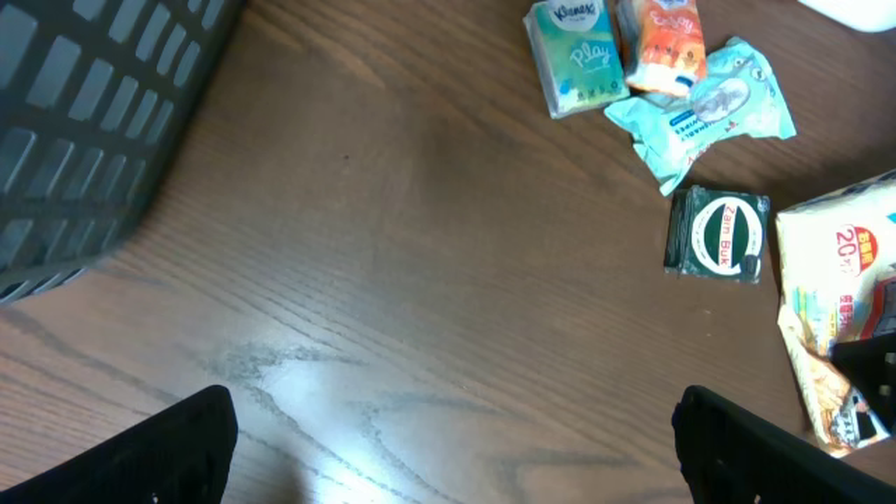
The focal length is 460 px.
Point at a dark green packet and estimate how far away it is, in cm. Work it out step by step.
Pixel: (720, 217)
Edge pixels: (670, 227), (763, 240)
Apparent size = √((763 - 670)² + (240 - 227)²) = 94 px
Actual size ≈ 6.5 cm
Distance from the camera = focal length · actual size / apparent size = 460 · 6.5 / 94 = 31.8 cm
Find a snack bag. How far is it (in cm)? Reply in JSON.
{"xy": [661, 28], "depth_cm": 28.8}
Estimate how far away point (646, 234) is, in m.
0.34
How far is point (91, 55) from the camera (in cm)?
17.3
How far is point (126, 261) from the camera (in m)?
0.30
